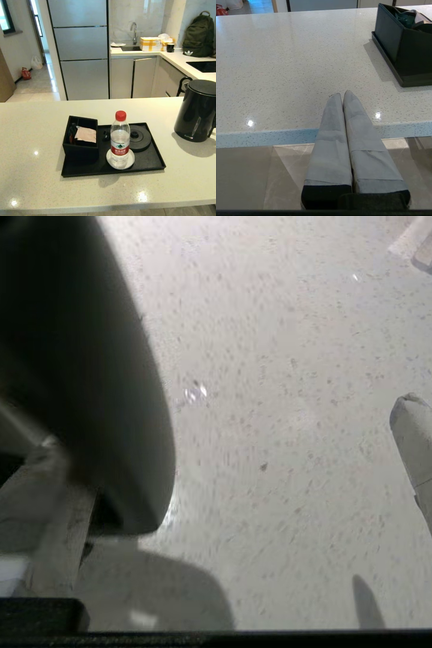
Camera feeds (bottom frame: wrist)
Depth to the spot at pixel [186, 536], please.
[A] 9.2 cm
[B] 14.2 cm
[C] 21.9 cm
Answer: [C]
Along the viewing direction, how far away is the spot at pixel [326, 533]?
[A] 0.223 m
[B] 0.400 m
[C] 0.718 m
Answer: [A]
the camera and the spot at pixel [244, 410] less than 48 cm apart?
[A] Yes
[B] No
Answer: [A]
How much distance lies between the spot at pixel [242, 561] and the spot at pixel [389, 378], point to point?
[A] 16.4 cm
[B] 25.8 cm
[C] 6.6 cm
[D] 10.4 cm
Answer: [A]
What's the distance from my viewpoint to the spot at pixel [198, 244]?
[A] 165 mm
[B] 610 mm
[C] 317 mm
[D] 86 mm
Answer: [C]
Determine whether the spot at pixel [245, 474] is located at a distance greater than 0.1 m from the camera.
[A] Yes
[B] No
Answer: [A]
